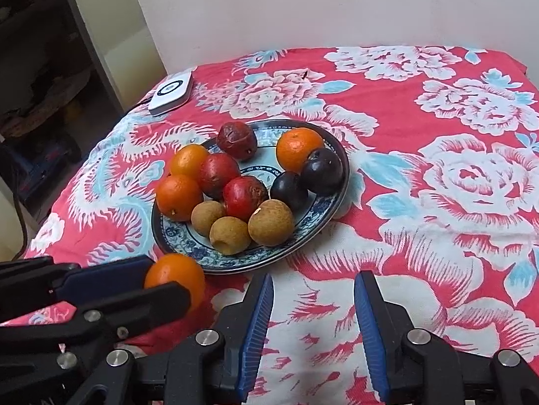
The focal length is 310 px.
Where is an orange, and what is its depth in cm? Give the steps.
Pixel: (296, 144)
Opposite edges: (281, 165), (312, 130)
Size in the image = √((312 − 281)² + (165 − 130)²) = 47 px
Actual size ≈ 3.2 cm
Distance from the camera = focal length × actual size / size in the image = 310 × 3.2 / 47 = 21.1 cm
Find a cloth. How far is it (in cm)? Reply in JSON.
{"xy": [481, 220], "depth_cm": 16.9}
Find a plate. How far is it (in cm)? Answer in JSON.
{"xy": [172, 236], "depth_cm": 19.6}
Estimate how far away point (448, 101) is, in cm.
26.8
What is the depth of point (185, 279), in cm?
13.6
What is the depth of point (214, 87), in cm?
38.3
